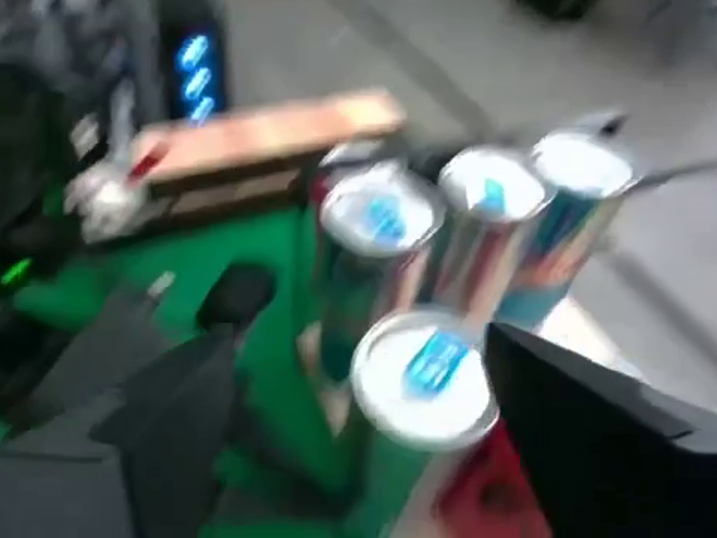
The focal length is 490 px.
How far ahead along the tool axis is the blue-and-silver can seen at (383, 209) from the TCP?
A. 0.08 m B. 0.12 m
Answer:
B
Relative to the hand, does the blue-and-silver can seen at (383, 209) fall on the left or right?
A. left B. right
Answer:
B
